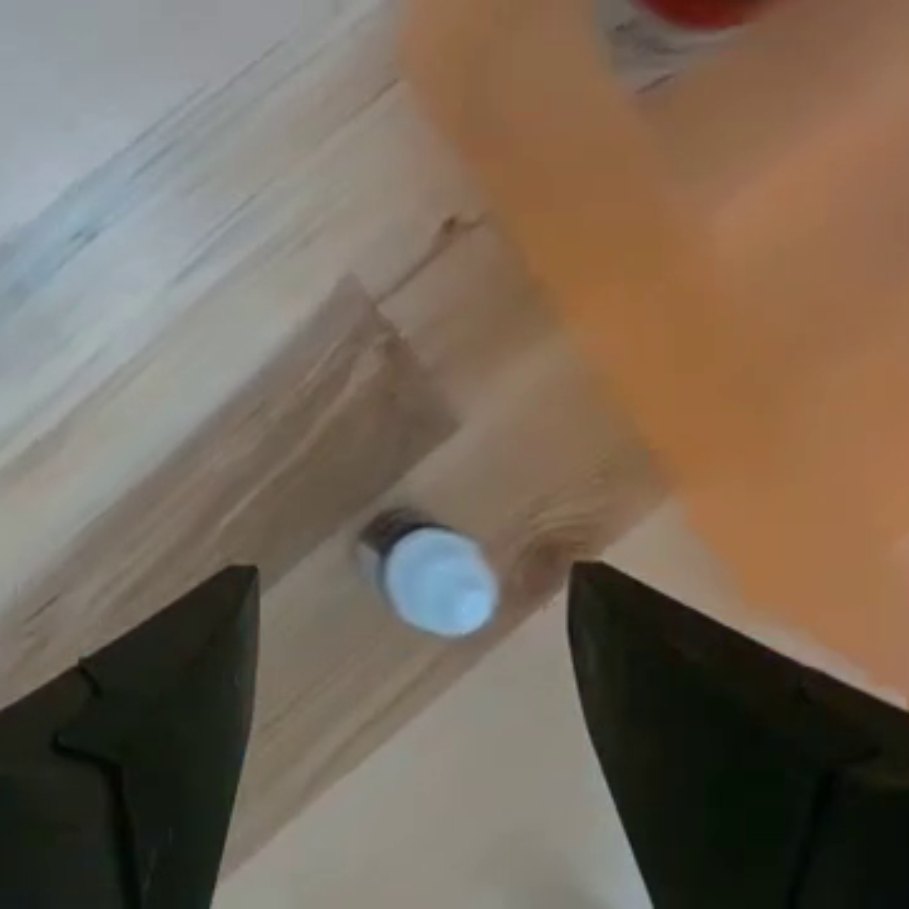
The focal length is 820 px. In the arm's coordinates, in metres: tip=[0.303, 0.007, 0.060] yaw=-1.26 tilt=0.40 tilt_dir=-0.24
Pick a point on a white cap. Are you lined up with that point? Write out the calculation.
White cap: at (438, 582)
Spot straight below the gripper: (327, 549)
Error right in the picture ≈ 0.011 m
Error up in the picture ≈ -0.001 m
Picture right, in the arm's axes = (cos(yaw), sin(yaw)) = (cos(-1.26), sin(-1.26)) = (0.306, -0.952)
Picture up, in the arm's axes = (-sin(yaw), cos(yaw)) = (0.952, 0.306)
Move = error right × picture right + error up × picture up = 0.011 × (0.306, -0.952) + (-0.001) × (0.952, 0.306) = (0.002, -0.011) m
New position = tip + move = (0.303, 0.007) + (0.002, -0.011) = (0.305, -0.004) m
Length of the move = √(0.002² + (-0.011)²) = 0.011 m
Lined up (within 0.02 m)? 0.011 < 0.02, so yes
